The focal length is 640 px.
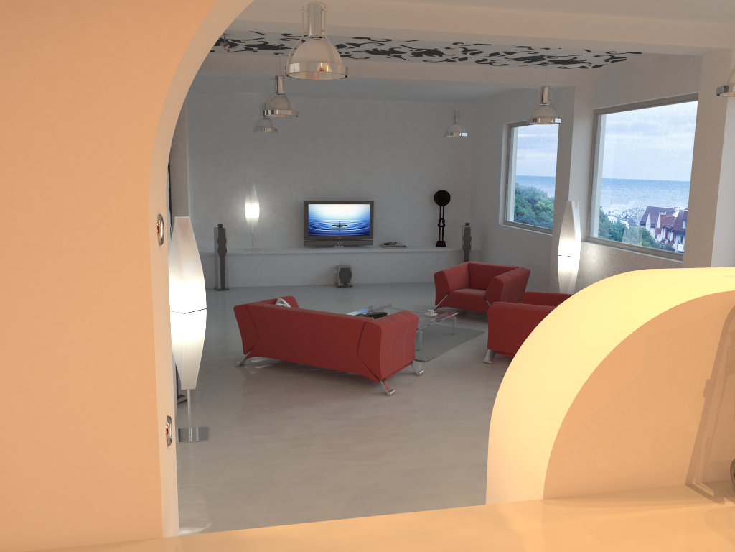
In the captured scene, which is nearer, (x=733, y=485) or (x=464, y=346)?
(x=733, y=485)

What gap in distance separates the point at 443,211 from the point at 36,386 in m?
11.3

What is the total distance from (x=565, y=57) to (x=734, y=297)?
19.6 ft

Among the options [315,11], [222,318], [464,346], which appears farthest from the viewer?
[222,318]

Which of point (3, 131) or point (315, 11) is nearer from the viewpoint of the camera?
point (3, 131)

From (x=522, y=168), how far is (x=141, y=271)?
987 cm

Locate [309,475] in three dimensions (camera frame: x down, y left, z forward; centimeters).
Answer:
(142, 42, 454)

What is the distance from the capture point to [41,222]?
5.87 ft

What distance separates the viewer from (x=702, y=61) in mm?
6278

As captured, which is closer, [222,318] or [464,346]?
[464,346]

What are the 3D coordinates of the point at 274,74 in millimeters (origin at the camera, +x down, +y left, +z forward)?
(-2476, 1143, 7828)

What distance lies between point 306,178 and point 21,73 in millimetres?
10685

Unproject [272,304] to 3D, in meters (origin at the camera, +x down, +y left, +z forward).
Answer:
(0.32, 1.06, 7.12)

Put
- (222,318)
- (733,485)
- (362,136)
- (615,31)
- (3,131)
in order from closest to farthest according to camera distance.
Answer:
(3,131), (733,485), (615,31), (222,318), (362,136)

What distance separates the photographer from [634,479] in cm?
234

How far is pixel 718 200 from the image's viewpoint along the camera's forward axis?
241 inches

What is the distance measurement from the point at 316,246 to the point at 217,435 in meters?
7.62

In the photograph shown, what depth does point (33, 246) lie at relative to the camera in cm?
180

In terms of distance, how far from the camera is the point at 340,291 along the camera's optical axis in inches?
451

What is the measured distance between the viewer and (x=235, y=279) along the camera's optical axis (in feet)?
38.6

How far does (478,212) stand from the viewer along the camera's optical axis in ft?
41.5

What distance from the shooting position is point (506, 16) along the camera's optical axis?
5.41 m

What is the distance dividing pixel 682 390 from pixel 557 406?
1.54 ft
